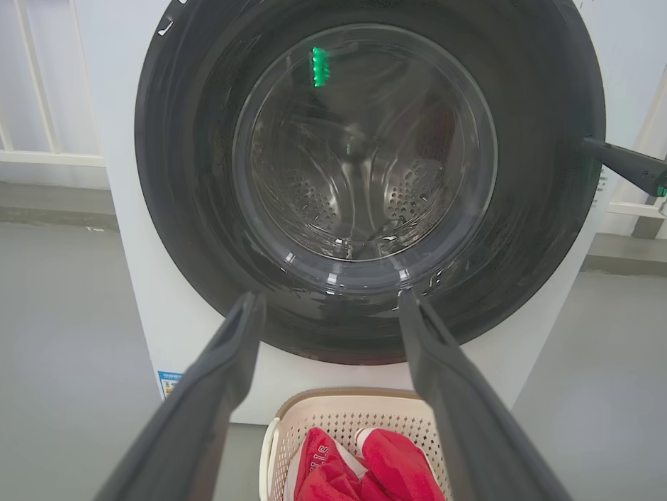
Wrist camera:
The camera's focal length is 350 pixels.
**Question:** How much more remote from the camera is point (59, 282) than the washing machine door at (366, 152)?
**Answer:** around 20.6in

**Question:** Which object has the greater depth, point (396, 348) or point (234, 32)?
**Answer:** point (396, 348)

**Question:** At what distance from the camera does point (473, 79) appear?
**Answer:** around 12.7in

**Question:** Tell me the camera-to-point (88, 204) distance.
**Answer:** around 45.8in

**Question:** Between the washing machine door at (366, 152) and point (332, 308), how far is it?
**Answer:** around 7.7in

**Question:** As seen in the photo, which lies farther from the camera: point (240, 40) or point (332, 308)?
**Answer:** point (332, 308)

